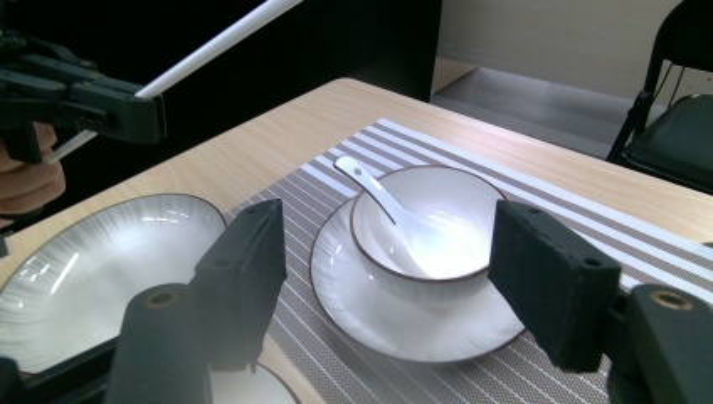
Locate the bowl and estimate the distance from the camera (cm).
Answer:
(473, 217), 28.3 cm

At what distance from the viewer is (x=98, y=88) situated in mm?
180

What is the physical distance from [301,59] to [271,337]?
4.809 ft

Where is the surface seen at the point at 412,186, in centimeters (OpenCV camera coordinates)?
(4.7, -1.2, 30.0)

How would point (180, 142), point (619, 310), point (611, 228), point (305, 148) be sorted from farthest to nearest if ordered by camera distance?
point (180, 142) > point (305, 148) > point (611, 228) > point (619, 310)

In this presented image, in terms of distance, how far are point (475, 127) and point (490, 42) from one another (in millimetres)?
1267

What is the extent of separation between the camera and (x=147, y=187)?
1.491 feet

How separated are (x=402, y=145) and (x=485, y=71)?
1.937 m

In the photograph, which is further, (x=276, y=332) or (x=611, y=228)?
(x=611, y=228)

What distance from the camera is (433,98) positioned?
1.945 m

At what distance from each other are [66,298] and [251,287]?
0.342m

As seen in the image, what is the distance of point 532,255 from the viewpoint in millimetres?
81

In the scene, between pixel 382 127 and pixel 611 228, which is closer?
pixel 611 228

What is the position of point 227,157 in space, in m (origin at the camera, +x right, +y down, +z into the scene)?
(-0.170, -0.057, 0.485)

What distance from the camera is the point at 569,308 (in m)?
0.069

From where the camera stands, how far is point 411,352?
0.787 feet

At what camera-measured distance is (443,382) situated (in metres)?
0.242

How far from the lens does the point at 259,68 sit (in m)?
1.467
